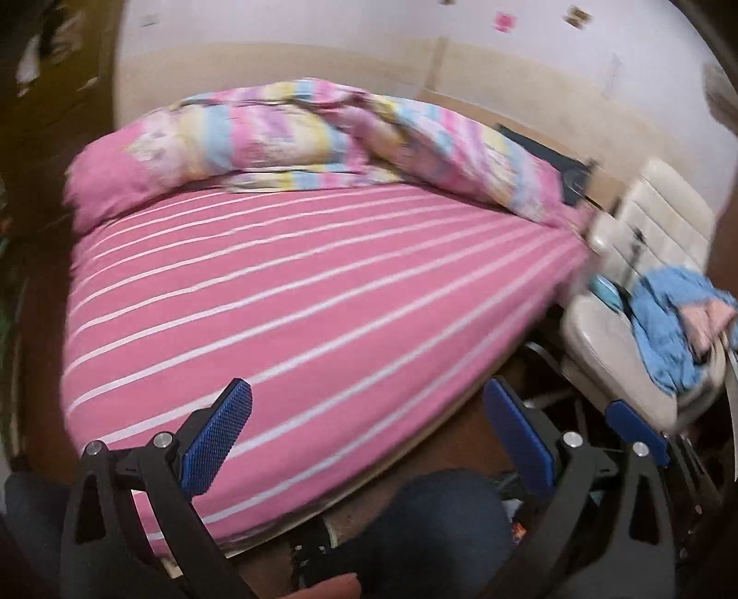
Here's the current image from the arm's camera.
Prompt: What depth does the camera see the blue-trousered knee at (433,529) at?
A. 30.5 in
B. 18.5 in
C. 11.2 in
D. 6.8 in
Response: D. 6.8 in

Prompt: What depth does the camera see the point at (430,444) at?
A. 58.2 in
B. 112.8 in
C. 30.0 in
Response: C. 30.0 in

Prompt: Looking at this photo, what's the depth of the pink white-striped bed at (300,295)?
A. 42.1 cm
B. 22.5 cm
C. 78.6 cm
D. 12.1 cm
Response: A. 42.1 cm

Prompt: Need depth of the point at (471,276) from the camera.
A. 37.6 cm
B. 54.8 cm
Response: B. 54.8 cm

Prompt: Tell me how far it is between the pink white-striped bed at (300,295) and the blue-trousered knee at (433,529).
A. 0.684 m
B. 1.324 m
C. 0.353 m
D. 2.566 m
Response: C. 0.353 m

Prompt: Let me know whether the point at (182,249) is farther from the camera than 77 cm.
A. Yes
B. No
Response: B. No

